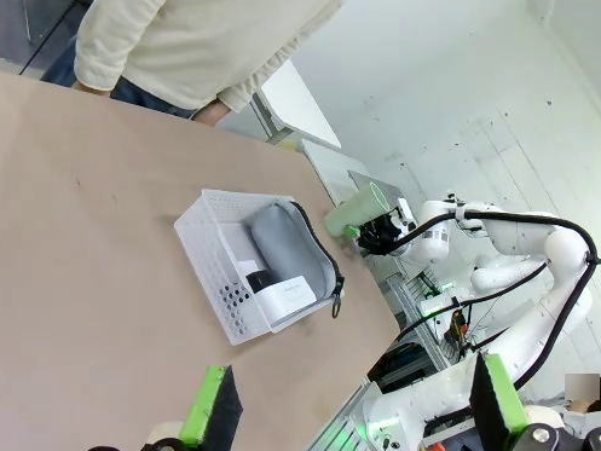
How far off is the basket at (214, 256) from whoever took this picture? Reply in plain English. The distance between the lens and the basket at (214, 256) is 59 cm.
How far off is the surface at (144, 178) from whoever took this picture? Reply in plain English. The distance between the lens and the surface at (144, 178) is 61 cm.
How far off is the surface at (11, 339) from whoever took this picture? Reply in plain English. The distance between the lens and the surface at (11, 339) is 32 cm.
